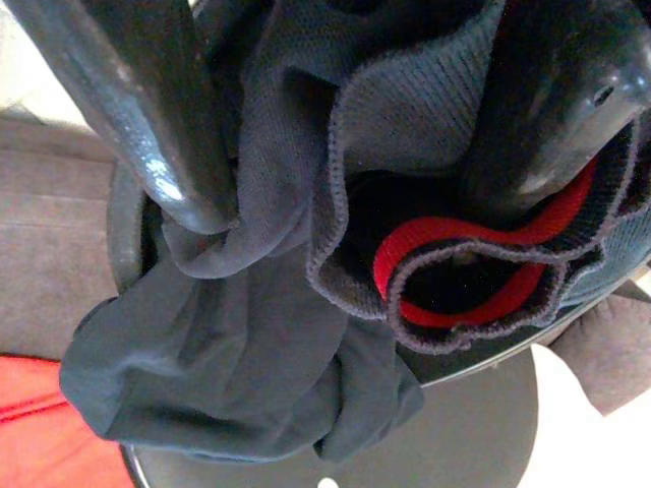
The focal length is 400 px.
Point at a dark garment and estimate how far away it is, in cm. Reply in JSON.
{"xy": [242, 368], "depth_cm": 20.6}
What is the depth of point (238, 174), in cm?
9.5
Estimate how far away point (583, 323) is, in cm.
76.5
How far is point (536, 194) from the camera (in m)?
0.073
